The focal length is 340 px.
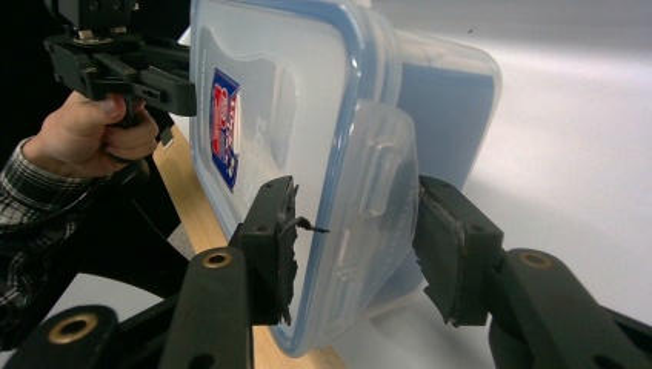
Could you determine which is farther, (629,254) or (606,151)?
(606,151)

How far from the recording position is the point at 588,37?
0.576 ft

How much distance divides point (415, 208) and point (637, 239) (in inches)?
3.87

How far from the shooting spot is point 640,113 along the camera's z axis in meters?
0.145

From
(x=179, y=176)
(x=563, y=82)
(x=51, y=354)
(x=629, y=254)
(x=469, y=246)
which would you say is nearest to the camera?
(x=51, y=354)

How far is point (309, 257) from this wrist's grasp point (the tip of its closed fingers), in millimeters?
26

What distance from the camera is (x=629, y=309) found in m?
0.118

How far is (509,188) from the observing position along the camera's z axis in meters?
0.162

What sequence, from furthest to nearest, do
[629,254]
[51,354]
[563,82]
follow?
[563,82] → [629,254] → [51,354]

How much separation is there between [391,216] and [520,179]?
0.103 meters

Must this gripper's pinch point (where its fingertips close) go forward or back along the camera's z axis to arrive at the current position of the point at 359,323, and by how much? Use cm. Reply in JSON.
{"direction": "forward", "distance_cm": 6.0}

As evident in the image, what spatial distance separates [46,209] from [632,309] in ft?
1.377

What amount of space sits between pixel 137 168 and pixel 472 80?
401 millimetres

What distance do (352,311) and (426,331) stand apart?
2.49 inches

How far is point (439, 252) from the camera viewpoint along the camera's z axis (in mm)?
83

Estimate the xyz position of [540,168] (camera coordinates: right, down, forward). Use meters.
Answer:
(0.102, -0.007, 0.158)

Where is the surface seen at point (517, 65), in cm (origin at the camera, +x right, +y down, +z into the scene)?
(11.1, -6.9, 19.2)

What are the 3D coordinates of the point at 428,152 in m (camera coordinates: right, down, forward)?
(0.031, -0.010, 0.102)

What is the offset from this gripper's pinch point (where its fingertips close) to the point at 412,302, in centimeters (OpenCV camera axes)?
(3.4, 5.1, 5.0)

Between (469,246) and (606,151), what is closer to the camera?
(469,246)

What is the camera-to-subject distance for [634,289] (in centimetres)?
11.9

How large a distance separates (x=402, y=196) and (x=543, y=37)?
6.67 inches

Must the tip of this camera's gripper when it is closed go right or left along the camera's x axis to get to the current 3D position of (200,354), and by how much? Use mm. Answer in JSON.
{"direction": "left", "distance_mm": 26}

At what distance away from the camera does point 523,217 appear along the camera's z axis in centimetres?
15.2

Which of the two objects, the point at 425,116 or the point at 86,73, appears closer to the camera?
the point at 425,116

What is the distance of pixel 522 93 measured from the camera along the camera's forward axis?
18.2cm

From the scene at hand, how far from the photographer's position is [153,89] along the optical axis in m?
0.215
